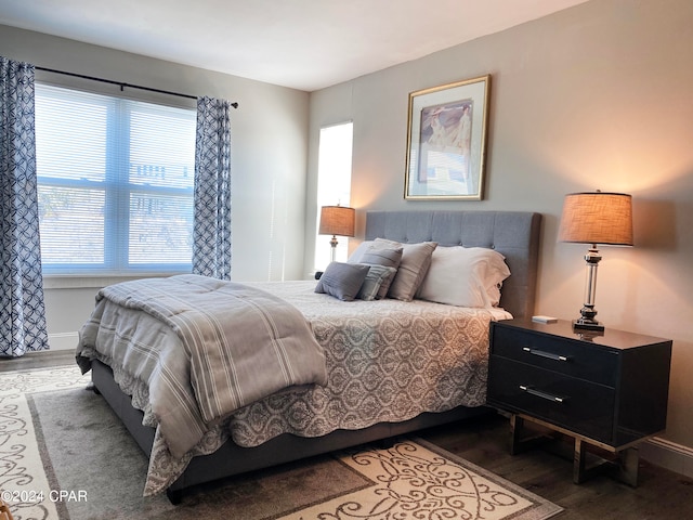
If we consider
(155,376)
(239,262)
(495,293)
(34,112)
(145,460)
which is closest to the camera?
(155,376)

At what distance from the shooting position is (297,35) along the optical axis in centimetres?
386

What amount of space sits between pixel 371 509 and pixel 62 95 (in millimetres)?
3997

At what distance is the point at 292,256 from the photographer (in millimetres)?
5539

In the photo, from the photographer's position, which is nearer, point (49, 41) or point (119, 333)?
point (119, 333)

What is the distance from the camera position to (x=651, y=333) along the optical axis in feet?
8.89

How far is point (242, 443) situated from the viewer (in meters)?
2.10

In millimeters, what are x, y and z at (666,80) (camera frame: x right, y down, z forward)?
(1644, -921, 2668)

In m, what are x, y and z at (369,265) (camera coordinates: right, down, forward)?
(0.15, 0.04, 3.34)

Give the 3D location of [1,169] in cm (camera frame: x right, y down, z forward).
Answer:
(-260, -68, 392)

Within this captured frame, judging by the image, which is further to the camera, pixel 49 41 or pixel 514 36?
pixel 49 41

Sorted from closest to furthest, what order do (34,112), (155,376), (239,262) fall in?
(155,376), (34,112), (239,262)

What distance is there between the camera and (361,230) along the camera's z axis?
476 centimetres

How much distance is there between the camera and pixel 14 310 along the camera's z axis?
3938 millimetres

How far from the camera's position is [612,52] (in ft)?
9.52

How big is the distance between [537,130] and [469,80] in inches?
27.7

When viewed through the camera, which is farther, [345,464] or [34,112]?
[34,112]

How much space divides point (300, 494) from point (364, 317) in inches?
33.7

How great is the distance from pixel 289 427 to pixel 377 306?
0.93 metres

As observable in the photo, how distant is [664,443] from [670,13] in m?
2.20

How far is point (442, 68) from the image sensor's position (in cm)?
397

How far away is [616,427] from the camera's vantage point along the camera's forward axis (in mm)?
2229

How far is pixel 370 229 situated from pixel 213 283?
191 cm
